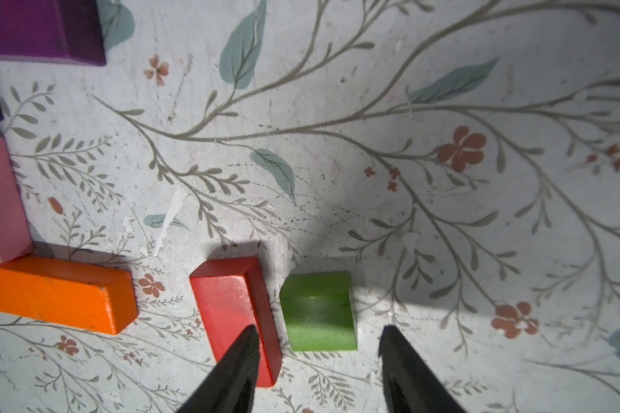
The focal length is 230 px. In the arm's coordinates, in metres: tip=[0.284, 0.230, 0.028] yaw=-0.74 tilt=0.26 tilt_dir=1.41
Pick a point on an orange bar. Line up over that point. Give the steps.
Orange bar: pixel (78, 295)
Where the gripper would land: (326, 328)
Error right in the image ≈ -0.127 m
Error up in the image ≈ 0.001 m
Image right, in the arm's axes = (cos(yaw), sin(yaw)) = (cos(-0.74), sin(-0.74)) = (0.738, -0.674)
Image up, in the arm's axes = (-sin(yaw), cos(yaw)) = (0.674, 0.738)
Move = error right · image right + error up · image up = -0.127 · (0.738, -0.674) + 0.001 · (0.674, 0.738) = (-0.093, 0.086) m
Goal = tip + move = (0.284, 0.230) + (-0.093, 0.086) = (0.191, 0.316) m
Distance to move = √((-0.093)² + 0.086²) = 0.127 m
Lined up to begin with (within 0.02 m)? 0.127 ≥ 0.02, so no
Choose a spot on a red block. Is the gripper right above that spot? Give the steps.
Red block: pixel (227, 282)
Where the gripper would land: (326, 328)
Error right in the image ≈ -0.044 m
Error up in the image ≈ 0.015 m
Image right, in the arm's axes = (cos(yaw), sin(yaw)) = (cos(-0.74), sin(-0.74)) = (0.738, -0.674)
Image up, in the arm's axes = (-sin(yaw), cos(yaw)) = (0.674, 0.738)
Move = error right · image right + error up · image up = -0.044 · (0.738, -0.674) + 0.015 · (0.674, 0.738) = (-0.022, 0.041) m
Goal = tip + move = (0.284, 0.230) + (-0.022, 0.041) = (0.262, 0.271) m
Distance to move = √((-0.022)² + 0.041²) = 0.047 m
Lined up (within 0.02 m)? 0.047 ≥ 0.02, so no
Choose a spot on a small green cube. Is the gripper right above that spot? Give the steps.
Small green cube: pixel (315, 301)
Where the gripper would land: (326, 328)
Error right in the image ≈ -0.004 m
Error up in the image ≈ 0.012 m
Image right, in the arm's axes = (cos(yaw), sin(yaw)) = (cos(-0.74), sin(-0.74)) = (0.738, -0.674)
Image up, in the arm's axes = (-sin(yaw), cos(yaw)) = (0.674, 0.738)
Move = error right · image right + error up · image up = -0.004 · (0.738, -0.674) + 0.012 · (0.674, 0.738) = (0.005, 0.012) m
Goal = tip + move = (0.284, 0.230) + (0.005, 0.012) = (0.289, 0.242) m
Distance to move = √(0.005² + 0.012²) = 0.013 m
Lined up (within 0.02 m)? 0.013 < 0.02, so yes
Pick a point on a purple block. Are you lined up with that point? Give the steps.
Purple block: pixel (48, 31)
Where the gripper would land: (326, 328)
Error right in the image ≈ -0.102 m
Error up in the image ≈ 0.107 m
Image right, in the arm's axes = (cos(yaw), sin(yaw)) = (cos(-0.74), sin(-0.74)) = (0.738, -0.674)
Image up, in the arm's axes = (-sin(yaw), cos(yaw)) = (0.674, 0.738)
Move = error right · image right + error up · image up = -0.102 · (0.738, -0.674) + 0.107 · (0.674, 0.738) = (-0.003, 0.148) m
Goal = tip + move = (0.284, 0.230) + (-0.003, 0.148) = (0.281, 0.378) m
Distance to move = √((-0.003)² + 0.148²) = 0.148 m
Lined up (within 0.02 m)? 0.148 ≥ 0.02, so no
